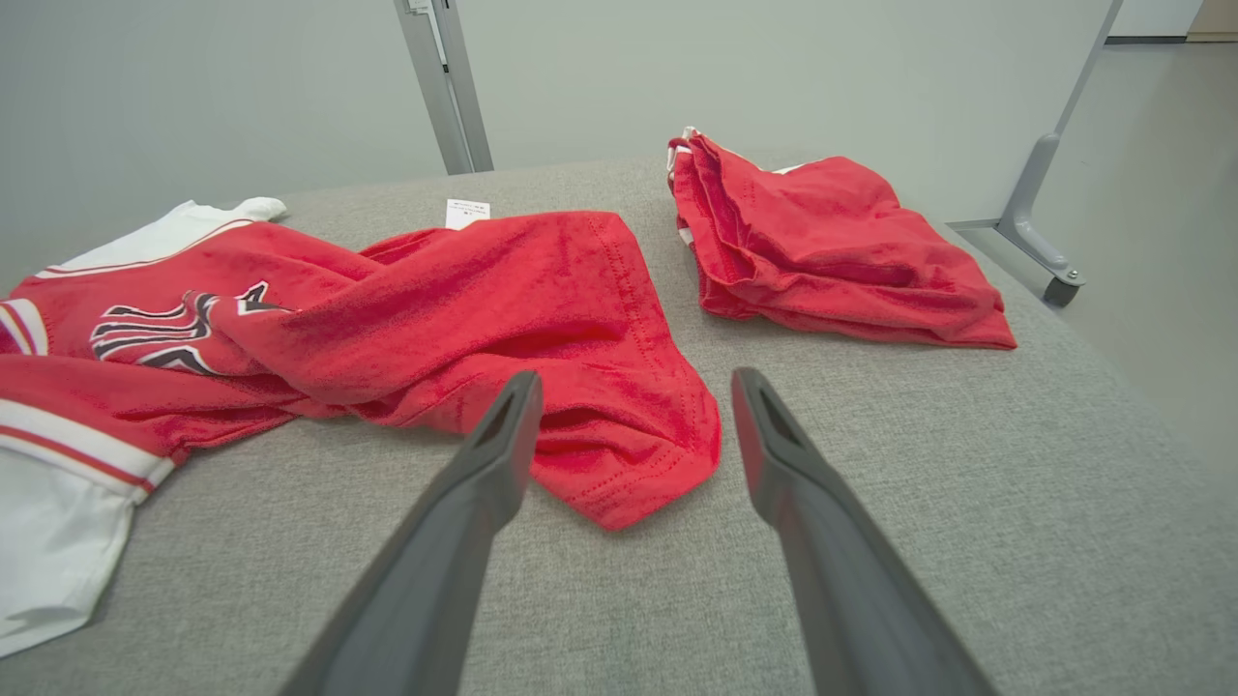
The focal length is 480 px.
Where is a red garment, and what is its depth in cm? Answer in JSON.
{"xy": [823, 259], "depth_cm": 22.8}
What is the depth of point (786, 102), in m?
0.738
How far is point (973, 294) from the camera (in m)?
0.225
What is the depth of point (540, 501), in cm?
18.7
